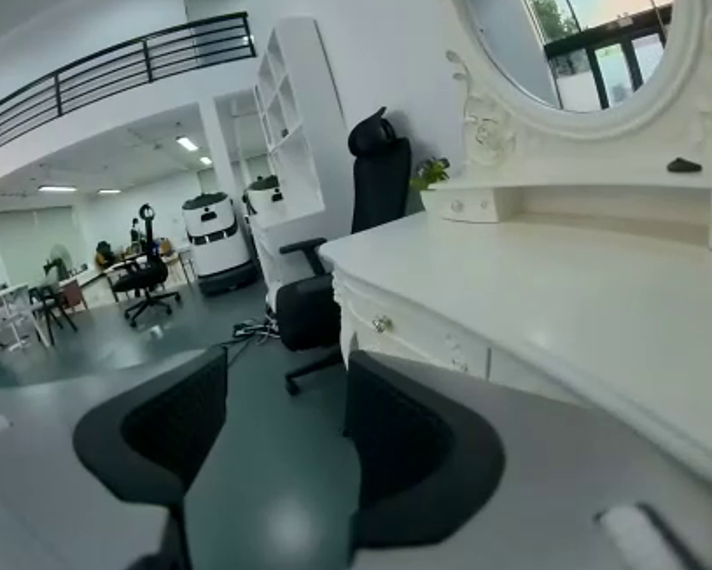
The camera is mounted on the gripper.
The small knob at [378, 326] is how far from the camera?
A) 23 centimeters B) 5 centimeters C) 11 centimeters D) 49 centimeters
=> D) 49 centimeters
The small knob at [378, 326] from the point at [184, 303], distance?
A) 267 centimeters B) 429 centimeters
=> A) 267 centimeters
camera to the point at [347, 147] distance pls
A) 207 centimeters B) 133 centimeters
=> B) 133 centimeters
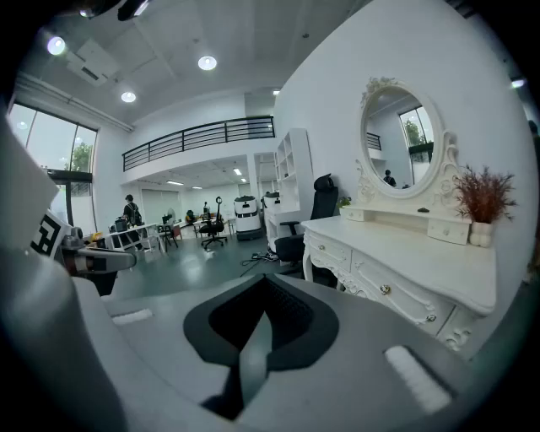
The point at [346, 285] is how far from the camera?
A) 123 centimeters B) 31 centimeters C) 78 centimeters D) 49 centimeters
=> D) 49 centimeters
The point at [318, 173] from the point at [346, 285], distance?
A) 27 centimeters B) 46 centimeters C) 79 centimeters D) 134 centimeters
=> D) 134 centimeters
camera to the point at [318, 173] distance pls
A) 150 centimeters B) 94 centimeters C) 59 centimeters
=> A) 150 centimeters
